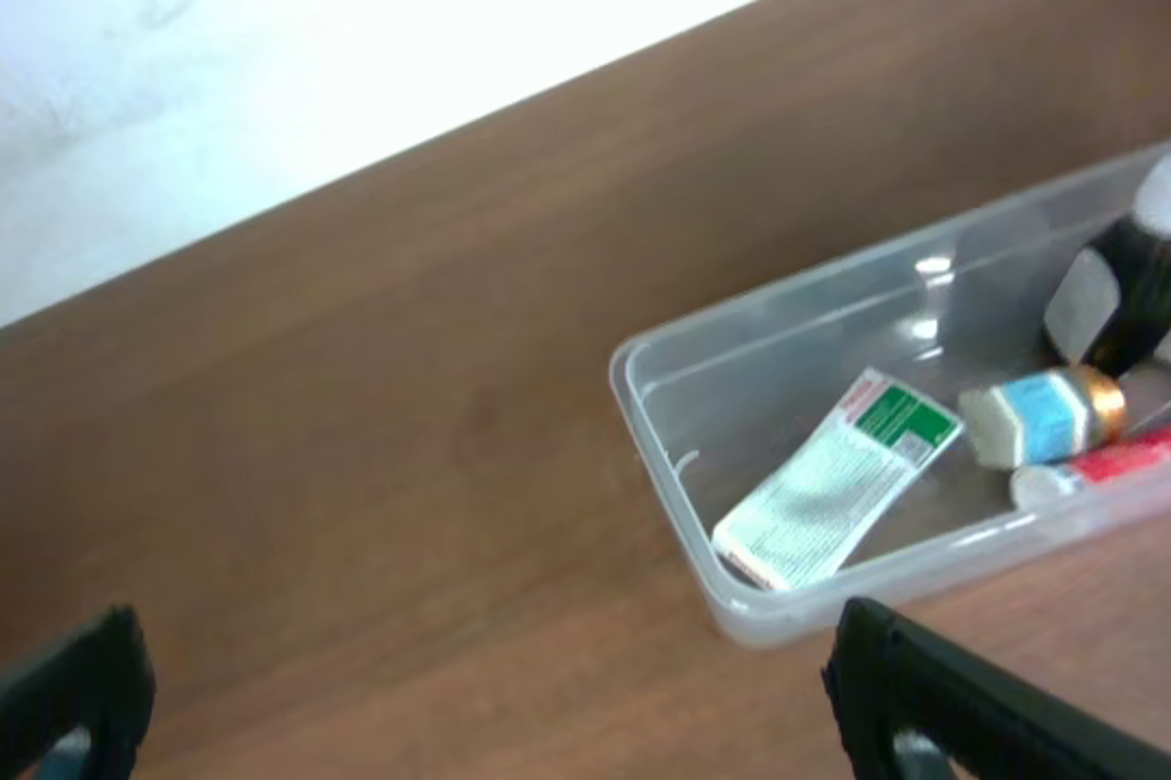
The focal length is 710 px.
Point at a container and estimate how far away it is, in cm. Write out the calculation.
Pixel: (920, 306)
Opposite edges: (892, 241), (1007, 566)
Apparent size = √((1007 − 892)² + (566 − 241)²) = 345 px
Real size ≈ 15.9 cm
Distance = focal length × real size / apparent size = 710 × 15.9 / 345 = 32.7 cm
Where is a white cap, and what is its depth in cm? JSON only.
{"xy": [1152, 206], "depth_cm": 29.9}
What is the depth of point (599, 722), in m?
0.327
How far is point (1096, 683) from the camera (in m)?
0.291
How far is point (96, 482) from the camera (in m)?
0.480
